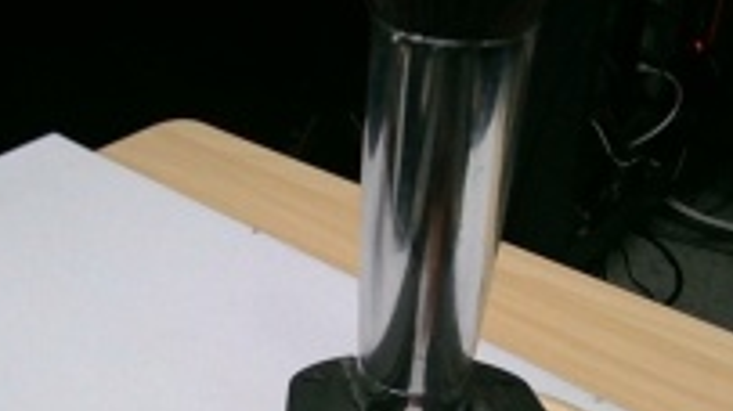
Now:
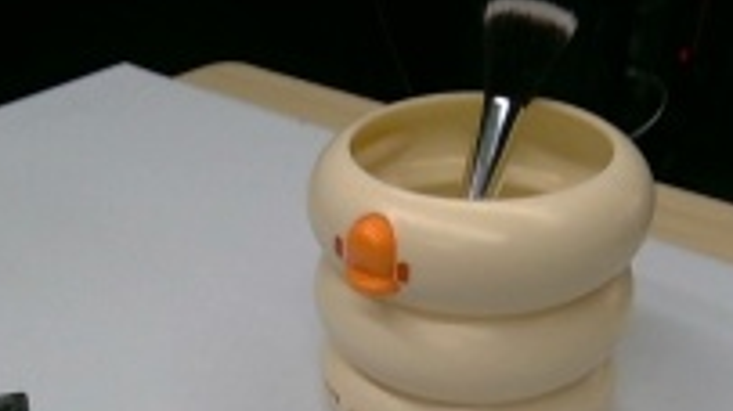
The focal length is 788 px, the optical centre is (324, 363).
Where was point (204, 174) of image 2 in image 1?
[125, 319]
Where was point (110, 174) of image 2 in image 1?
[10, 316]
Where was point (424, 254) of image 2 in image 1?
out of view
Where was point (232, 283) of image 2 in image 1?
out of view
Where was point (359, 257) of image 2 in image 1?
out of view
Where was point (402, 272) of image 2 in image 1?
out of view
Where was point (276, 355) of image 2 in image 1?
out of view
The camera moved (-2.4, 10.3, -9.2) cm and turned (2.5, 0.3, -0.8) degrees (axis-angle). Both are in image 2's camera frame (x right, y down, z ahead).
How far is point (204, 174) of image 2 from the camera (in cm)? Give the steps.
In image 1: (125, 319)
Lens distortion: small
With the camera's turn undone = (125, 319) rotated by (-2.5, -0.3, 0.8) degrees = (121, 351)
Parallax in y = 351 - 174 = 177 px
Pixels from centre = 351 - 363 = -12 px
Depth = (focal length * move down - pixels from centre * move ahead) / parallax = (788 * 10.3 - (-12) * (-9.2)) / 177 = (8116.4 - 110.4) / 177 = 8006 / 177 = 45.2 cm
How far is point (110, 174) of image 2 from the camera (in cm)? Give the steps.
In image 1: (10, 316)
Lens distortion: small
With the camera's turn undone = (10, 316) rotated by (-2.5, -0.3, 0.8) degrees = (6, 346)
Parallax in y = 346 - 174 = 172 px
Pixels from centre = 346 - 363 = -17 px
Depth = (focal length * move down - pixels from centre * move ahead) / parallax = (788 * 10.3 - (-17) * (-9.2)) / 172 = (8116.4 - 156.4) / 172 = 7960 / 172 = 46.3 cm
